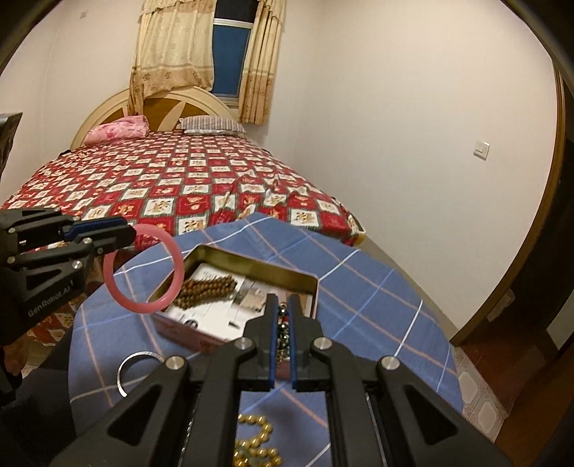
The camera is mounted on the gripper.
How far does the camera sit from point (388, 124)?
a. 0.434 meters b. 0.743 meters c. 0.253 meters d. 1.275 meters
d
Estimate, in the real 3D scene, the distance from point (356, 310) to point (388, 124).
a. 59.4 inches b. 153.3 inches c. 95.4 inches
a
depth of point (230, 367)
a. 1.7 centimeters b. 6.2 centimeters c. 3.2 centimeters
b
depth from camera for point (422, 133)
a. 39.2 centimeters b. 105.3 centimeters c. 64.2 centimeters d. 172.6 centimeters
b
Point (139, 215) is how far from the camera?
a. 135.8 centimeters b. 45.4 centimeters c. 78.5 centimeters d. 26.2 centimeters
b
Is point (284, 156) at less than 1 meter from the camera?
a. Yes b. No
b
